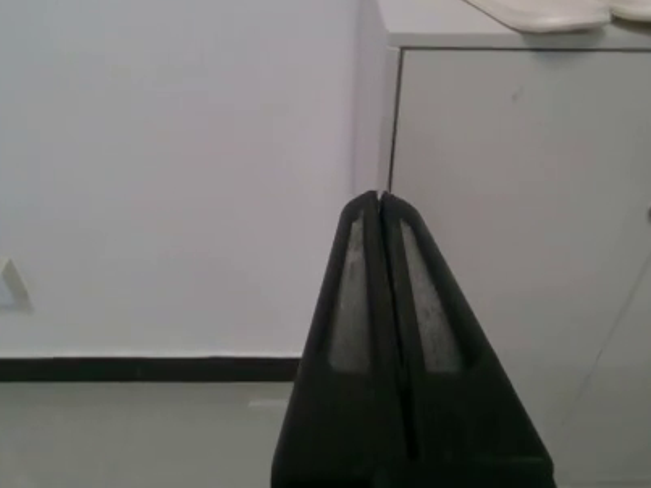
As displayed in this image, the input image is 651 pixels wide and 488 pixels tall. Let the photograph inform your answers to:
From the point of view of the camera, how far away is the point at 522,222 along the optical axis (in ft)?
1.18

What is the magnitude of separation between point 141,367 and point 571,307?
0.61 meters

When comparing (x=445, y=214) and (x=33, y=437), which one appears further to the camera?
(x=33, y=437)

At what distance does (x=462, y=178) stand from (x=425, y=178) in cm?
2.4

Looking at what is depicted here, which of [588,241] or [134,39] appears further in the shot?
[134,39]

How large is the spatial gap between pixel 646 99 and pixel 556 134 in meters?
0.06

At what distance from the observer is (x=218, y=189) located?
603 mm

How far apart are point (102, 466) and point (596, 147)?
2.372 ft

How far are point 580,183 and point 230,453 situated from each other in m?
0.60

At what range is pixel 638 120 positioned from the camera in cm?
31.3

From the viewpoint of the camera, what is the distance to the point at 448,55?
11.05 inches

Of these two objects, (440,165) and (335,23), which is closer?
(440,165)

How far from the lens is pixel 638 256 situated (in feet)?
1.27

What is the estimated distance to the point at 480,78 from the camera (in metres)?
0.29

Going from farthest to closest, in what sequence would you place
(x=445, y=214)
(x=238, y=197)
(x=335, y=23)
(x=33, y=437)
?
(x=33, y=437)
(x=238, y=197)
(x=335, y=23)
(x=445, y=214)

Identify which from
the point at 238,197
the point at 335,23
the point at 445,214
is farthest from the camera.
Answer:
the point at 238,197

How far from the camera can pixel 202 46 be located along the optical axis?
50.6 centimetres

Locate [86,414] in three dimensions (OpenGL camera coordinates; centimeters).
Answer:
(-34.8, -24.8, -77.5)

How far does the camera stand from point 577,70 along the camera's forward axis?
0.29 m

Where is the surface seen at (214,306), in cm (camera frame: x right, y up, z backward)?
(-15.1, -8.4, -72.1)

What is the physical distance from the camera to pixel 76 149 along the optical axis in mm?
568

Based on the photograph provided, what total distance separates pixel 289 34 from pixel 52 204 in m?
0.34

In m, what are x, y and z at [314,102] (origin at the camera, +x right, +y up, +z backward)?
(-0.012, 0.145, -0.537)
